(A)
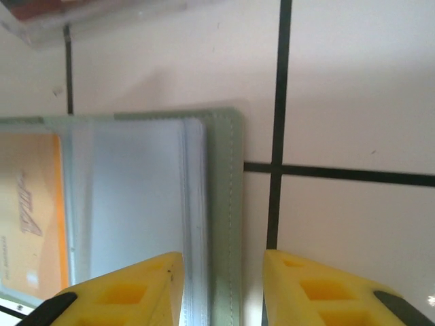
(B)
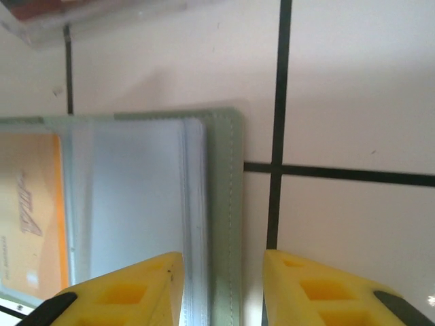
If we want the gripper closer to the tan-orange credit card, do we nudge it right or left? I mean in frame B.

Left.

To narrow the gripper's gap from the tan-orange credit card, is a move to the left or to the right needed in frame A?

Left.

